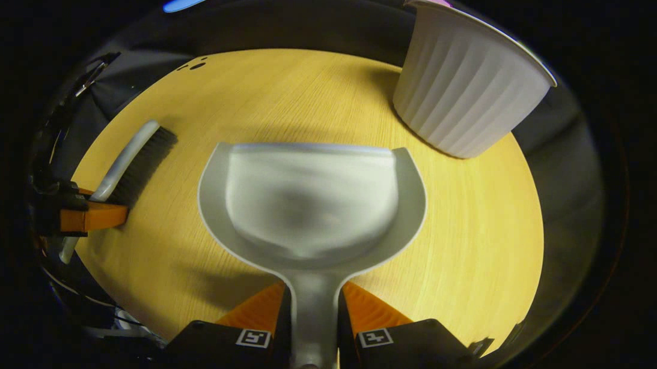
Along the camera's viewing axis, the desk at x=468, y=230 is 0.188 m out.
Along the camera's viewing axis, the dustpan at x=312, y=207 is 0.164 m out.
Along the camera's viewing axis, the point at x=169, y=180 is 0.177 m out.
